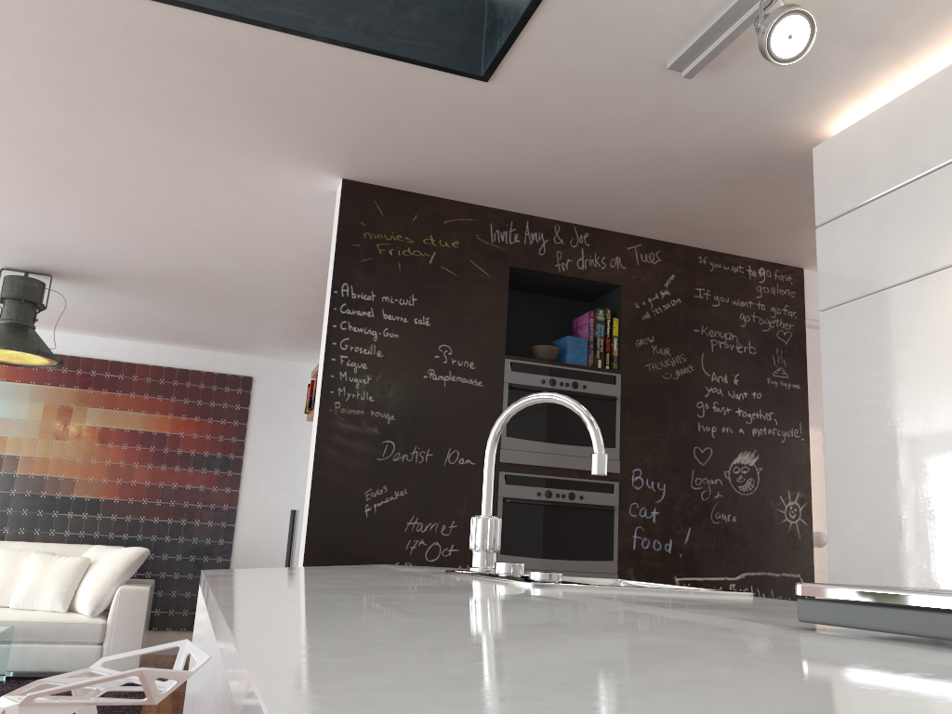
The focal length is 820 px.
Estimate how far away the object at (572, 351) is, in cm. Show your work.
Opposite edges: (552, 342), (587, 342)
True size ≈ 16.5 cm
Apparent size = 587 - 552 = 35 px
Distance = focal length · true size / apparent size = 820 · 16.5 / 35 = 386.6 cm
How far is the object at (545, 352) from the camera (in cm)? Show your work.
Opposite edges: (531, 350), (559, 350)
True size ≈ 13.1 cm
Apparent size = 559 - 531 = 28 px
Distance = focal length · true size / apparent size = 820 · 13.1 / 28 = 383.6 cm
